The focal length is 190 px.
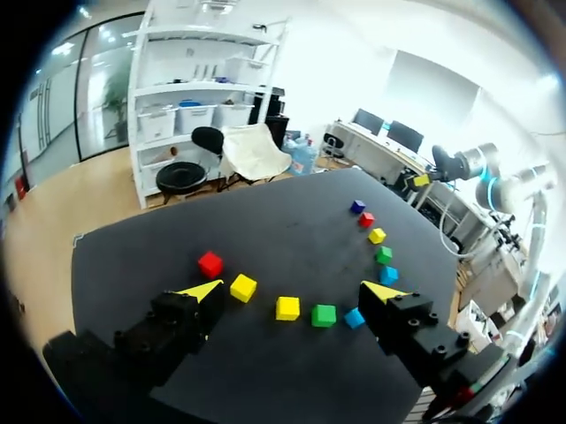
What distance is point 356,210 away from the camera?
57.0 centimetres

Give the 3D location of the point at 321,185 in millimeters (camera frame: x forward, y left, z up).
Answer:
(660, -108, 112)

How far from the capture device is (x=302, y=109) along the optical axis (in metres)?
2.319

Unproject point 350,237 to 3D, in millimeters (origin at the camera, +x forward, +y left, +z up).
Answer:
(478, -158, -56)

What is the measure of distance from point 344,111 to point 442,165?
9.935 feet

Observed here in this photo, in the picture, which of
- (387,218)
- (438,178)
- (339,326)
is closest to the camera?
(339,326)

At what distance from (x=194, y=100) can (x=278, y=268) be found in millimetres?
1811

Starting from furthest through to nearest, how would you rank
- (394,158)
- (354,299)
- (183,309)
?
(394,158), (354,299), (183,309)

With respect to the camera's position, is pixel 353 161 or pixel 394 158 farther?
pixel 353 161

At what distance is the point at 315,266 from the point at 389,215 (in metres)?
0.427

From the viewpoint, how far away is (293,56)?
166.7 cm

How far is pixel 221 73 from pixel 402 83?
294.0cm

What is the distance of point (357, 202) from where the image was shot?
568 mm

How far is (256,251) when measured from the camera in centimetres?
36.7

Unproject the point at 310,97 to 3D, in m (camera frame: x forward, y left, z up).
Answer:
(2.267, -0.276, 1.697)

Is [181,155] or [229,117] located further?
[181,155]

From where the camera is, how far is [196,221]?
37.9cm

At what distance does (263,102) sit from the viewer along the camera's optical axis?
1.410 metres

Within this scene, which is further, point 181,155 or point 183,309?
point 181,155

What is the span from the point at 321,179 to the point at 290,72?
6.627ft

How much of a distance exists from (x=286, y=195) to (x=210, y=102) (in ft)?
5.286

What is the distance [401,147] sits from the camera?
2.482 meters

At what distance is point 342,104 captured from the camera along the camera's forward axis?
2.678m
